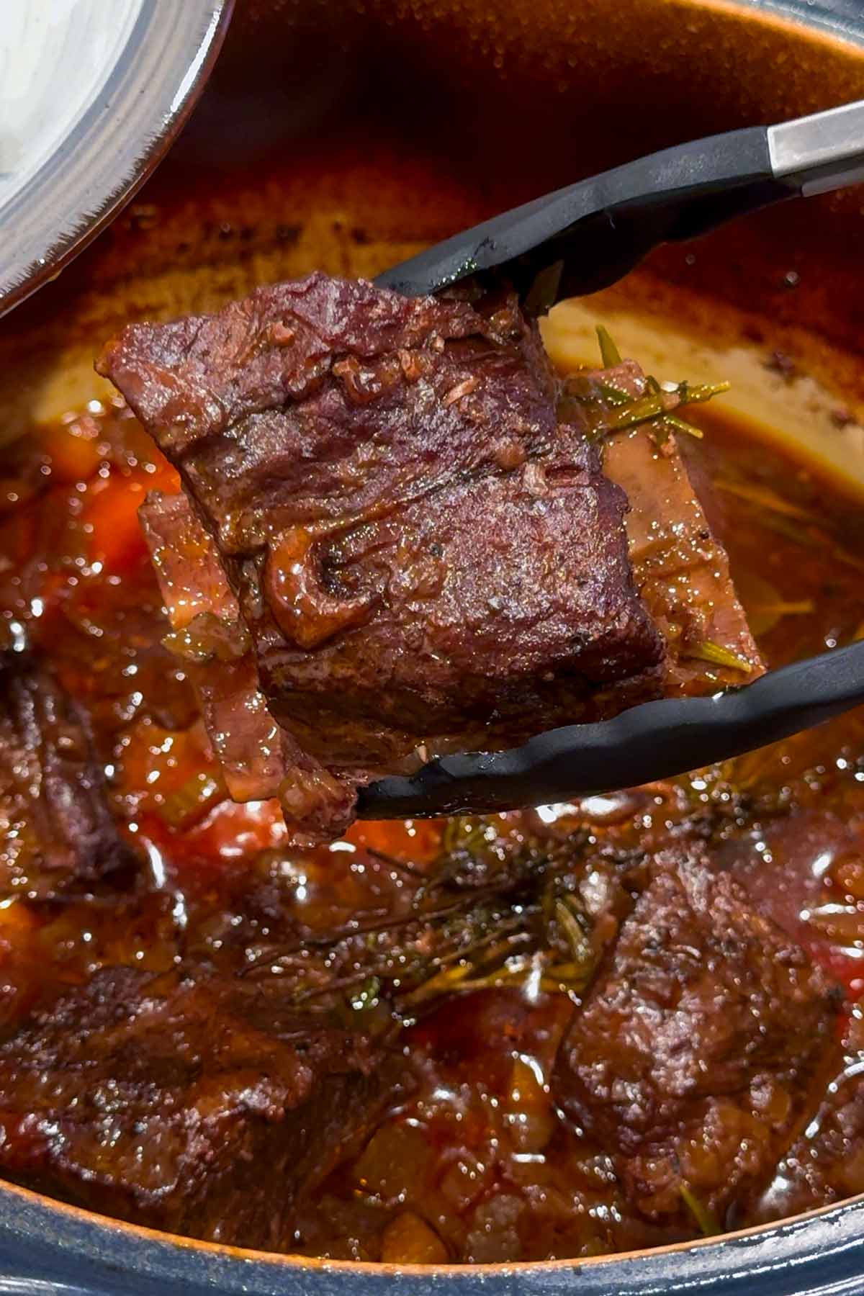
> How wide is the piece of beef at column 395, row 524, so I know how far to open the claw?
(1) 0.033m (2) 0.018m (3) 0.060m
(3)
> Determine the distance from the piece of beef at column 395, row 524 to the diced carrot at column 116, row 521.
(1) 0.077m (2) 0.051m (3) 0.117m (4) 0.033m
(3)
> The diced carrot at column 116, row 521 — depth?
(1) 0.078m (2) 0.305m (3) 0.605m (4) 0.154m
(2)
